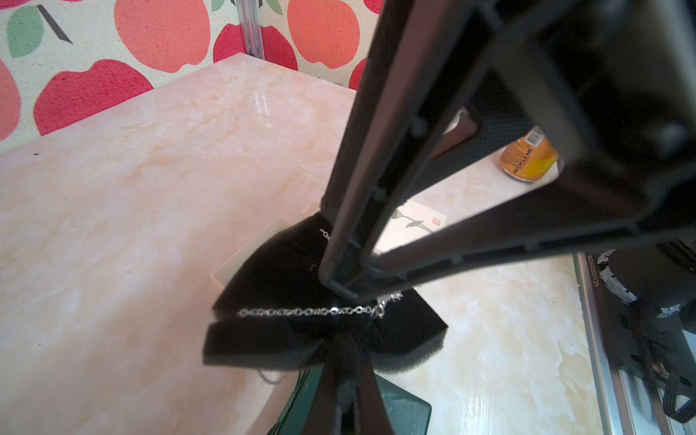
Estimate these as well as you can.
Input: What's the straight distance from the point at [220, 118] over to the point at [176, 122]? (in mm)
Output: 66
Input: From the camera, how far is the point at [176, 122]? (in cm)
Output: 40.3
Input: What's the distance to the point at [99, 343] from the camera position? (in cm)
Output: 20.7
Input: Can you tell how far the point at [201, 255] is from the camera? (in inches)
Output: 10.4
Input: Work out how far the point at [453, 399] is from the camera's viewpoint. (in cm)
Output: 20.8
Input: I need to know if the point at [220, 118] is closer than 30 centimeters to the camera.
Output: No
